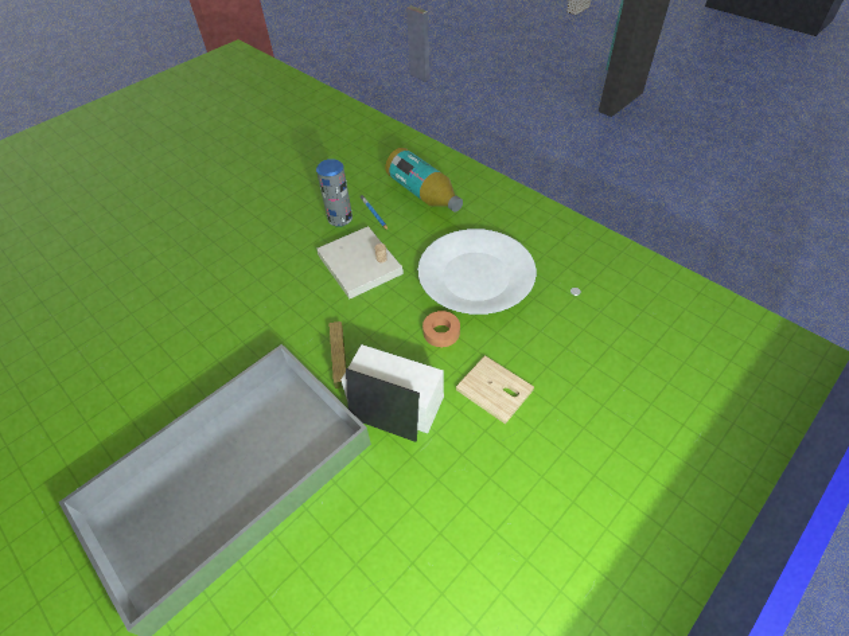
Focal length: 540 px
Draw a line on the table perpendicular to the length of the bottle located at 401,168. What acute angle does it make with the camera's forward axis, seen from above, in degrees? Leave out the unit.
50
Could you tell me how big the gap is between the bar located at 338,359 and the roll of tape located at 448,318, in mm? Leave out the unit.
138
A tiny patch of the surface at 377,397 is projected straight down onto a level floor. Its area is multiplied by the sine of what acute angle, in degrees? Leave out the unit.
12
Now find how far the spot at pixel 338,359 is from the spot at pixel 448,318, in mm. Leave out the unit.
202
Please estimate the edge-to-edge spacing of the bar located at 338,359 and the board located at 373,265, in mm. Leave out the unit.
67
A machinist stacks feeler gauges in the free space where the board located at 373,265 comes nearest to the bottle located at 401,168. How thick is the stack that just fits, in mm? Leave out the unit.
130
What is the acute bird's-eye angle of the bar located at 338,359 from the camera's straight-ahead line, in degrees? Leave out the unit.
7
